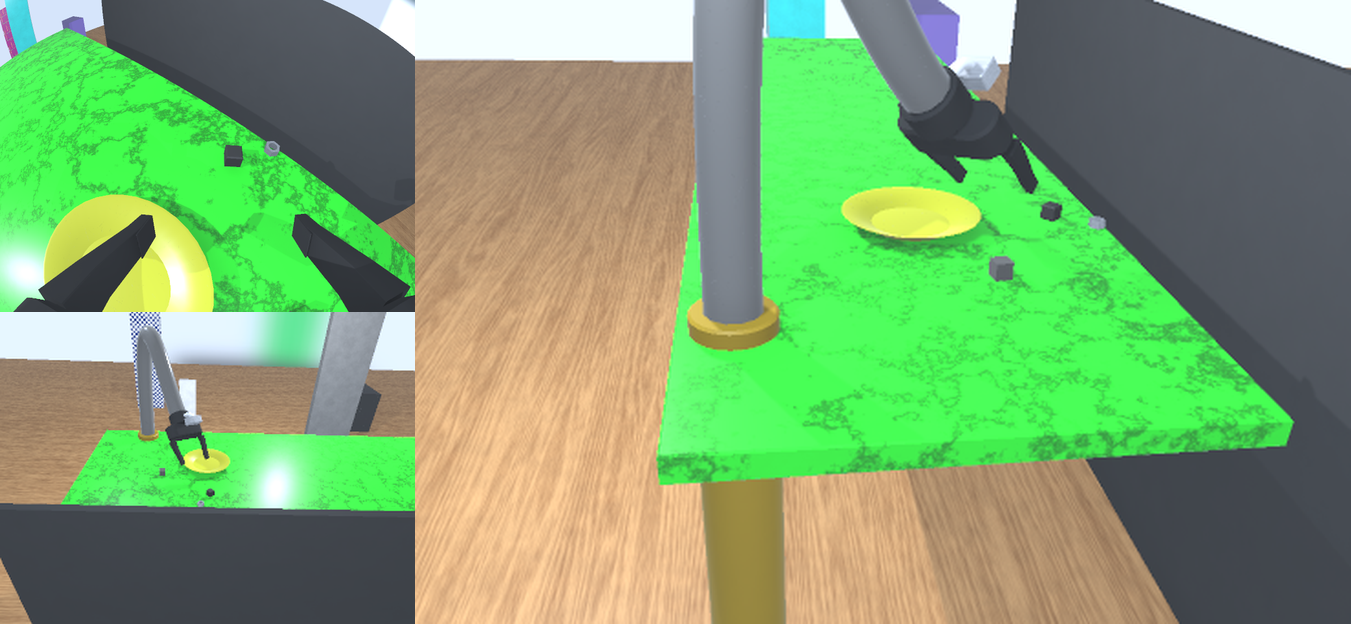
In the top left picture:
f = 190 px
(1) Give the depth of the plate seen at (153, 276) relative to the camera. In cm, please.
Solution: Maybe 14.8 centimetres.
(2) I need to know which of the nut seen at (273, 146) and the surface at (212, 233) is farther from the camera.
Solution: The nut seen at (273, 146) is further.
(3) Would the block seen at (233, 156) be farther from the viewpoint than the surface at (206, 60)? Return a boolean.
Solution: false
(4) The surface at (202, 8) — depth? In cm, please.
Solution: The surface at (202, 8) sits about 44.6 centimetres away.
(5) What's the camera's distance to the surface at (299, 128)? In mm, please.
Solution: About 482 millimetres from the camera.
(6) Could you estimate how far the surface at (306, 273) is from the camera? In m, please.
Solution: Its depth is about 0.155 metres.
